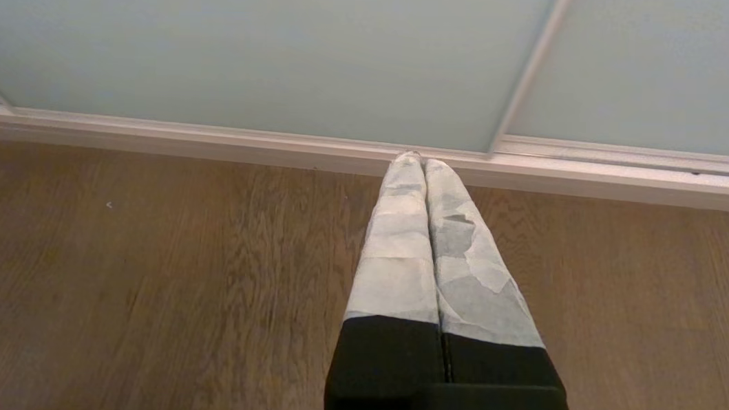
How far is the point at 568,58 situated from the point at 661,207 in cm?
42.0

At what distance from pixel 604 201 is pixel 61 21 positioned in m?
0.850

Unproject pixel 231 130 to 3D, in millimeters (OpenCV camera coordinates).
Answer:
(-219, -123, 735)

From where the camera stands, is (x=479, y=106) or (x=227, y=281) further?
(x=227, y=281)

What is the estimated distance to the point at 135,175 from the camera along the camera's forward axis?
774 mm

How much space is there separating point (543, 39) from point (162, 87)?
20.52 inches

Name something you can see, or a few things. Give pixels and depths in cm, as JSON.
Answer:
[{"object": "wood-grain floor", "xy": [142, 276], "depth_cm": 69.9}, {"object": "cream bottom rail", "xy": [213, 142], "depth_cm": 74.9}]

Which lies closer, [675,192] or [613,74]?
[613,74]

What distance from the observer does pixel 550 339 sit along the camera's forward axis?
26.22 inches

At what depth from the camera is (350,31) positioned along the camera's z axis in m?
0.506

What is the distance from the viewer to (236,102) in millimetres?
660

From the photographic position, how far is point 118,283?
69.5 cm

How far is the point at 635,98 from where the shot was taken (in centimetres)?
54.9

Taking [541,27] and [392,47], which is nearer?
[541,27]

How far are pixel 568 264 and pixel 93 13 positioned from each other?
75.7 centimetres

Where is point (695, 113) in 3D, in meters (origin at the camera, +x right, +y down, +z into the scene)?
(0.435, -0.121, 0.560)

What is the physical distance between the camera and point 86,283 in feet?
2.277

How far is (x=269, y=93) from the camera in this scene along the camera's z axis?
631 mm
